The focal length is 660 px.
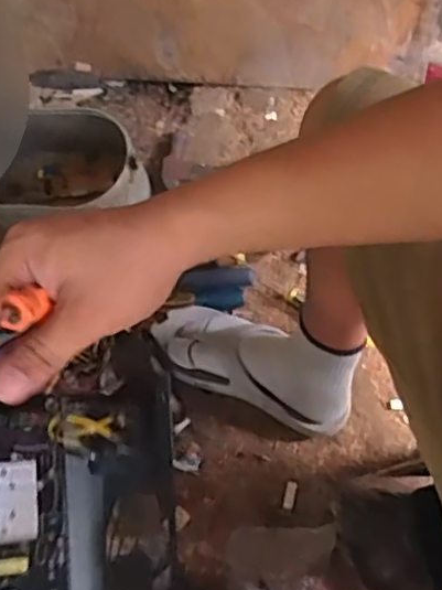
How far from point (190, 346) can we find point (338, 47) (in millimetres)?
499

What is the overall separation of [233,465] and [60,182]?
479 mm

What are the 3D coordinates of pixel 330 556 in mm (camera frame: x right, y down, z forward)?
(129, 305, 830)

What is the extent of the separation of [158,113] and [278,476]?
579mm

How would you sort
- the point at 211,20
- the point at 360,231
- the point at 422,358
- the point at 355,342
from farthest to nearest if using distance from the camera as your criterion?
1. the point at 211,20
2. the point at 355,342
3. the point at 422,358
4. the point at 360,231

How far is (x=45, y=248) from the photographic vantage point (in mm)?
325

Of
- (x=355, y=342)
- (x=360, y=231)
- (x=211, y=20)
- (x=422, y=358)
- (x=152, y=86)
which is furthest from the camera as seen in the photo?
(x=152, y=86)

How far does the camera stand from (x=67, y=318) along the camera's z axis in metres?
0.32

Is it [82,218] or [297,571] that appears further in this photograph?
[297,571]

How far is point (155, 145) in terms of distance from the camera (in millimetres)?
1002

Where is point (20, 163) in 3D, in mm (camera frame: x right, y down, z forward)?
(-309, -203, 991)

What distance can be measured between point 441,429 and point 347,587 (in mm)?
421

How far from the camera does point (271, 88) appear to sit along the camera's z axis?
1035 mm

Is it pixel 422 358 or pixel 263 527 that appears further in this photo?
pixel 263 527

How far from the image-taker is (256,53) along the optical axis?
99.8 centimetres

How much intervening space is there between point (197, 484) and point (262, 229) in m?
0.61

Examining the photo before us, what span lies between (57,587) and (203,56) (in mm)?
850

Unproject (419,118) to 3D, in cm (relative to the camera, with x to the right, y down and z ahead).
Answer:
(9.8, -8.7, 31.4)

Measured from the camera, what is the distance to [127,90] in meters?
1.10

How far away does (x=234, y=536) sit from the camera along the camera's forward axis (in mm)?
858

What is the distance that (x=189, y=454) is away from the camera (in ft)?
2.92

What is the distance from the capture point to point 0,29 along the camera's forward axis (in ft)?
3.38
